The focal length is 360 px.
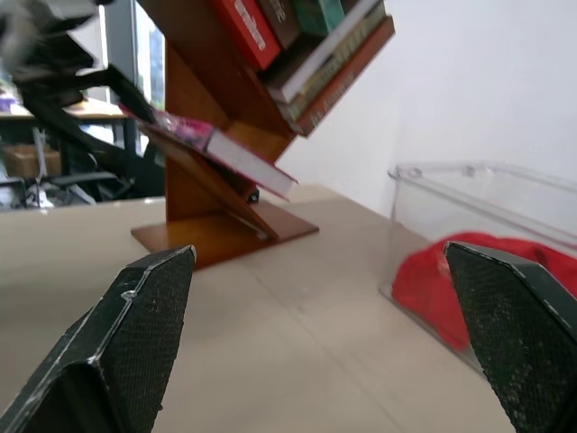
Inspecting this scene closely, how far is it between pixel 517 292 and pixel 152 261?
78 millimetres

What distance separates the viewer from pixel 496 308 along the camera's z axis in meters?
0.08

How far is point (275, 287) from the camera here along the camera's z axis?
1.551 feet

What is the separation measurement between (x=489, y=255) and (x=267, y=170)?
1.291 feet

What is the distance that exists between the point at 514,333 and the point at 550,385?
1.1cm

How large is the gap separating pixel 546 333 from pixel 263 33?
1.376 feet

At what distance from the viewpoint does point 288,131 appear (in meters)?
0.53

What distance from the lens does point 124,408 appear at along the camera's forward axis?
0.205ft

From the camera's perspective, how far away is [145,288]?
0.235 ft

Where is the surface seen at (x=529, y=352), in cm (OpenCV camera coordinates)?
(4.7, 2.6, 6.7)

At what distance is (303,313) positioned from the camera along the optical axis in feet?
1.40

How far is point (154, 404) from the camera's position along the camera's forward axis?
0.07m

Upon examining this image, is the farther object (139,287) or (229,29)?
(229,29)

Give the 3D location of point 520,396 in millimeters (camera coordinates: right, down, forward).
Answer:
(47, 36, 70)

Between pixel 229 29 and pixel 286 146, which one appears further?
pixel 286 146

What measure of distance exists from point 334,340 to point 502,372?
0.33 m

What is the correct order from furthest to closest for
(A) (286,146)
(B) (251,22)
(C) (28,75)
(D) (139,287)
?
(A) (286,146) > (B) (251,22) > (C) (28,75) > (D) (139,287)

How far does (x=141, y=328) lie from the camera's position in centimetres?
6.9

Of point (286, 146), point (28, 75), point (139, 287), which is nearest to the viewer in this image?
point (139, 287)

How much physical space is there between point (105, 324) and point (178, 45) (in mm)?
519

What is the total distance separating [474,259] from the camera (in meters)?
0.09

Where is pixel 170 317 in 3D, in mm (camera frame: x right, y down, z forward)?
(-27, 24, 85)
